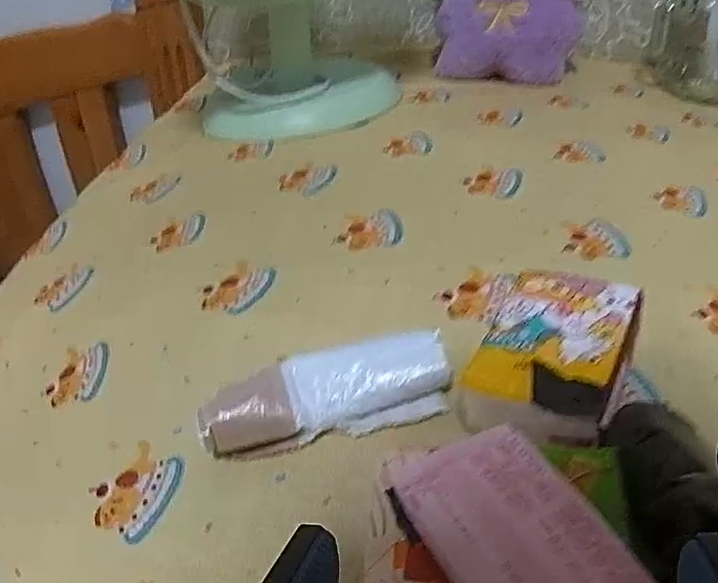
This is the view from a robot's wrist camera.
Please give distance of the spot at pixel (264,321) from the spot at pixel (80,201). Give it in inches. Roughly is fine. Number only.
9
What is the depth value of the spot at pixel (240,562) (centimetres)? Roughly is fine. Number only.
16
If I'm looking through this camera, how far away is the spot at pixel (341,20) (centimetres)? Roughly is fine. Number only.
60
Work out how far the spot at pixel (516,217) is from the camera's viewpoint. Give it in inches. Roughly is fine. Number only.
12
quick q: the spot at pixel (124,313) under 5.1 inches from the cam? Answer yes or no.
No
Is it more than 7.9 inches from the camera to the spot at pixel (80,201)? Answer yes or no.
Yes
